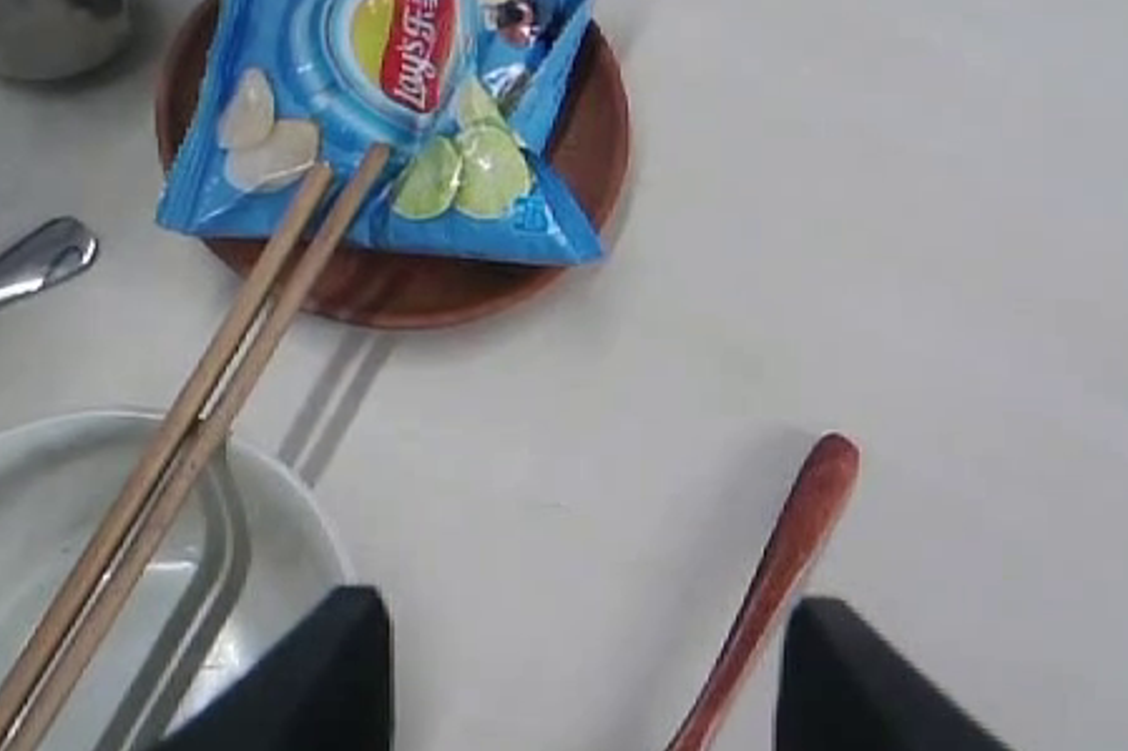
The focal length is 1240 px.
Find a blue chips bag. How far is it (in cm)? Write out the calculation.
Location: (413, 31)
Endpoints: (209, 64), (565, 95)
Size in the image = √((565 − 209)² + (95 − 64)²) = 357 px
Actual size ≈ 10.8 cm
Depth = focal length × actual size ÷ size in the image = 1240 × 10.8 ÷ 357 = 37.5 cm
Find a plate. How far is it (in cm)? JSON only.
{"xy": [368, 287], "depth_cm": 38.1}
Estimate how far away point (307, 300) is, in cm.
37.1
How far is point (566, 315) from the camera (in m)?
0.395
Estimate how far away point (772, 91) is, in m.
0.433
